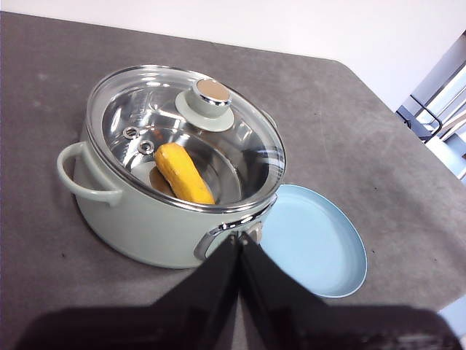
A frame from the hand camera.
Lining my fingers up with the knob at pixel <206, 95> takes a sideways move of three centimetres to the left.
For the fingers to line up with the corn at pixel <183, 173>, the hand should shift seven centimetres to the left.
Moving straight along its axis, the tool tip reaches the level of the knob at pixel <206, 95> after twenty-four centimetres.
